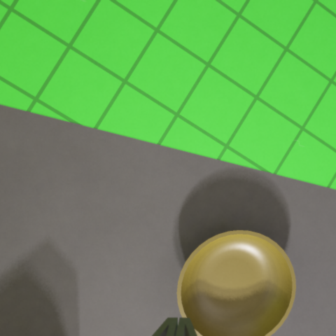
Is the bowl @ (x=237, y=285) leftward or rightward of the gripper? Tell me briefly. The answer is right.
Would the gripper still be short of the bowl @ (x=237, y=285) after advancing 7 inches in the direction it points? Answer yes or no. No
